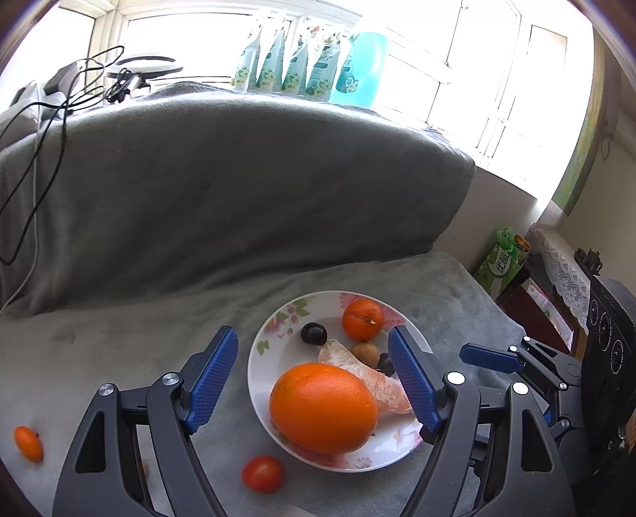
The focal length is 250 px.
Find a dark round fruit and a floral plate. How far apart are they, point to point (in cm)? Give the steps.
Dark round fruit: at (314, 334), depth ≈ 21.7 cm
Floral plate: at (279, 348), depth ≈ 20.5 cm
Offset across the image ≈ 3.3 cm
Depth offset = 21.7 − 20.5 = 1.2 cm
Straight-line distance = √(offset across the image² + depth offset²) = √(3.3² + 1.2²) = 3.5 cm
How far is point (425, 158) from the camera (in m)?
0.29
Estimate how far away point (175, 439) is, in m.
0.04
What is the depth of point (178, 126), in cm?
15.6
